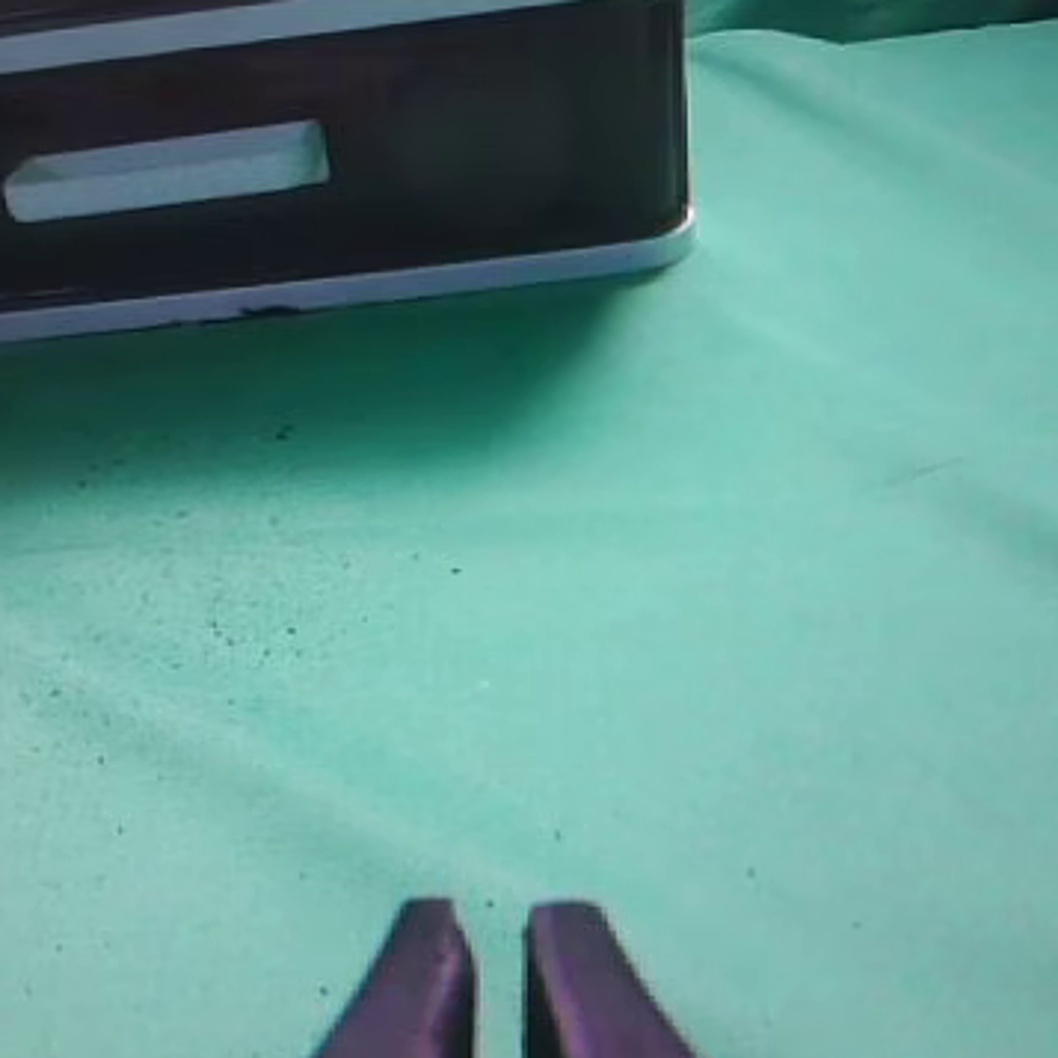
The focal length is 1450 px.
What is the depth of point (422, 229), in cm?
48.6
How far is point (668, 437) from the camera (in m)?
0.407
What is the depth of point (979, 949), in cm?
26.0
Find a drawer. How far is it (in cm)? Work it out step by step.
Location: (499, 134)
Opposite edges: (191, 53), (222, 288)
Apparent size = √((222 - 191)² + (288 - 53)²) = 237 px
Real size ≈ 7.8 cm
Distance from the camera = focal length × real size / apparent size = 1450 × 7.8 / 237 = 47.7 cm
